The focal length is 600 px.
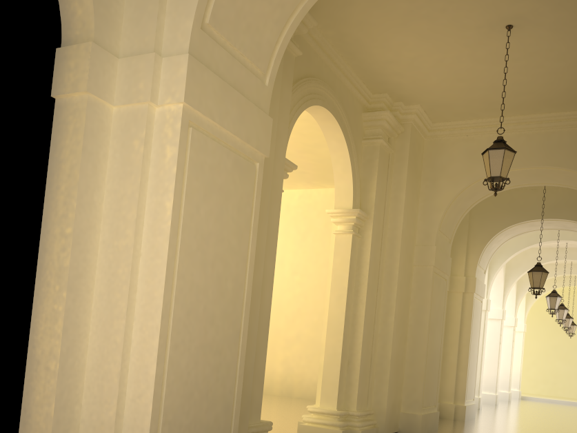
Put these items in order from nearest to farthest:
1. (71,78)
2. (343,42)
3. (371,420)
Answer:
(71,78) → (343,42) → (371,420)

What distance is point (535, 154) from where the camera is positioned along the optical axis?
12.3 m

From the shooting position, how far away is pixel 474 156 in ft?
42.4

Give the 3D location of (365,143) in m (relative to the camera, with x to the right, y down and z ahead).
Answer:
(1.49, -1.40, 12.15)

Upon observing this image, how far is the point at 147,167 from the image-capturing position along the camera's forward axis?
18.1 feet

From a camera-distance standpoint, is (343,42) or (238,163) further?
(343,42)

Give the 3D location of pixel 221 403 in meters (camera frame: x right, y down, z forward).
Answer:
(-0.67, 1.85, 5.83)

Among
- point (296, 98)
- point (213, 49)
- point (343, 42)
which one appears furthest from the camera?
point (343, 42)

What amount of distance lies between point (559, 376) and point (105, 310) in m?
35.3

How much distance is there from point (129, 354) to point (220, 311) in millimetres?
1039

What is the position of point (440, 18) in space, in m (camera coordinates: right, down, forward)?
(2.24, -2.87, 9.51)

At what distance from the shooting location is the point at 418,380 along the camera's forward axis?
1227 centimetres

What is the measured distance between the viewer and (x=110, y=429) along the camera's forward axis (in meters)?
4.97

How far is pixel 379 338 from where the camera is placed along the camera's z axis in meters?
11.9

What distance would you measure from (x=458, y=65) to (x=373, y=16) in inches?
78.9

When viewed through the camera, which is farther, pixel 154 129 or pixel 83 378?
pixel 154 129

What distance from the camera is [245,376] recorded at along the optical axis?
23.4ft

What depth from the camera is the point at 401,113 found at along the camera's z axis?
1269cm

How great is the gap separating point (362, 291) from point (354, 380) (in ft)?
5.60

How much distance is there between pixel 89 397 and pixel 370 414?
24.0ft

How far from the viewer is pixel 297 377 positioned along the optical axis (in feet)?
60.6

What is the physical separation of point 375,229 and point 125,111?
701 centimetres

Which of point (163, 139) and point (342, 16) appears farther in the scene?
point (342, 16)
